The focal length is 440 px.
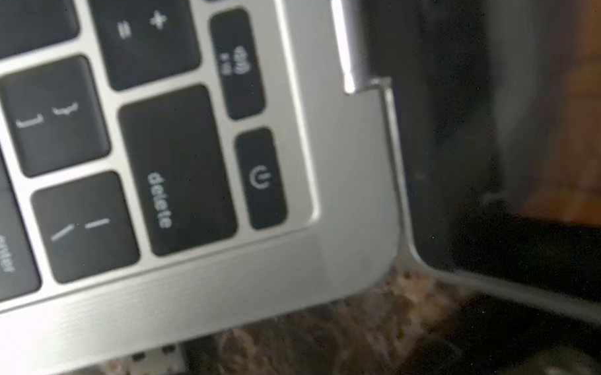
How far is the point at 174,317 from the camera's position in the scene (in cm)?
8.2

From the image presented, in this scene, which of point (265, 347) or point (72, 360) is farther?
point (265, 347)

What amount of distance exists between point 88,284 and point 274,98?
0.153 feet

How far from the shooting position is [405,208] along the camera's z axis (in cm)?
9.0

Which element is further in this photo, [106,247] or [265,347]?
[265,347]

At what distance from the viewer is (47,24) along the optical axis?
0.065 metres

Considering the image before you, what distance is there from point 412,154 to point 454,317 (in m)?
0.040

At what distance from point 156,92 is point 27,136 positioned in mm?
24

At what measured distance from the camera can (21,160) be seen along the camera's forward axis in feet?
0.220

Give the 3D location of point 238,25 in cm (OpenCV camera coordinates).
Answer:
(-1.1, -2.6, 7.7)

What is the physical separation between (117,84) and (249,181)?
0.095 ft

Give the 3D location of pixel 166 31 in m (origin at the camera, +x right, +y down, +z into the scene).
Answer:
(-0.023, -0.025, 0.073)

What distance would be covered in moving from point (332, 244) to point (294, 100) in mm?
26

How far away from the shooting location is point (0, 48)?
63 millimetres

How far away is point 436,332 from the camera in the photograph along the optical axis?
105 millimetres

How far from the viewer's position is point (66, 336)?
7.5 centimetres

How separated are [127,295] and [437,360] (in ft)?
0.194

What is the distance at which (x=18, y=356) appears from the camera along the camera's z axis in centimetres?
7.2

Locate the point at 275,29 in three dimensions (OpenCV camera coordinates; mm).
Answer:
(-5, -26, 79)

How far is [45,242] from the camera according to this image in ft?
0.232
